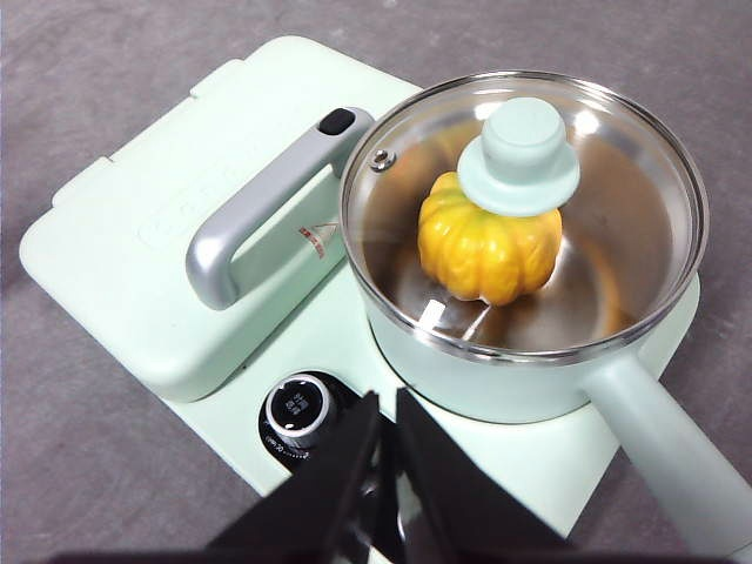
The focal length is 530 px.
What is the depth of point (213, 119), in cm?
37.1
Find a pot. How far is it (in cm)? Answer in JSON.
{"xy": [525, 361], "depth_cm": 20.0}
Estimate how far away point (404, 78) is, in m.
0.509
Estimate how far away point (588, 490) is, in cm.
25.2
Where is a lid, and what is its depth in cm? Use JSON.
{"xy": [636, 214], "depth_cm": 25.2}
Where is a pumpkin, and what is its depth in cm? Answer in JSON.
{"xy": [489, 257], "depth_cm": 27.2}
